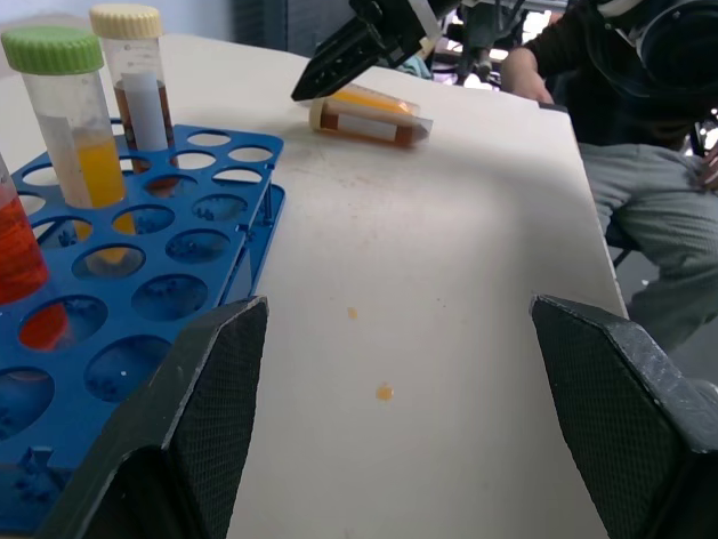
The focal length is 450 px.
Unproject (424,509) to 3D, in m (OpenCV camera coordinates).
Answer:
(0.024, 0.088, 0.164)

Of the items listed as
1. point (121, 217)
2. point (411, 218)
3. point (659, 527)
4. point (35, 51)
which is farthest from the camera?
point (411, 218)

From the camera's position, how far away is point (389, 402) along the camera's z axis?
0.20 meters

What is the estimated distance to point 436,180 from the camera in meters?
0.39

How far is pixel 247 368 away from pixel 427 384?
137 millimetres

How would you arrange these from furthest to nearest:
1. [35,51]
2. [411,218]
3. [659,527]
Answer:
[411,218] > [35,51] > [659,527]

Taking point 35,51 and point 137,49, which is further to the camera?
point 137,49

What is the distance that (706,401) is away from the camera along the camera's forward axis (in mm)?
61

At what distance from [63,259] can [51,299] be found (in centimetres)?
2.7

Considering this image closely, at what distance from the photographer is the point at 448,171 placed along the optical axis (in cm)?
40.4

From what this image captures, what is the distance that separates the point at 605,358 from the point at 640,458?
1.5 centimetres

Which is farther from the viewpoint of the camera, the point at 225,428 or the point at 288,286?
the point at 288,286

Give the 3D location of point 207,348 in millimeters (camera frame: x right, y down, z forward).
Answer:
(-24, 12, 71)

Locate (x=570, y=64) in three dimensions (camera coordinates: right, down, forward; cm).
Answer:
(45.4, -44.1, 96.6)

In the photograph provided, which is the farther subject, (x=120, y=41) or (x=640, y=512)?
(x=120, y=41)

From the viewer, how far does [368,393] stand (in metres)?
0.20

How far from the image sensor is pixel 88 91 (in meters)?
0.20

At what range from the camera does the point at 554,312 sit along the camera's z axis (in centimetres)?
9.0

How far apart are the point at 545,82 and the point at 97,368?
1091 millimetres

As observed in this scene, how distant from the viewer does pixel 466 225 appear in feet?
1.09

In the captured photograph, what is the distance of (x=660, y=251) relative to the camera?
3.156 ft

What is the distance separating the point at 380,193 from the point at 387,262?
9.1cm

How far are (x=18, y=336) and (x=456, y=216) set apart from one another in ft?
0.90
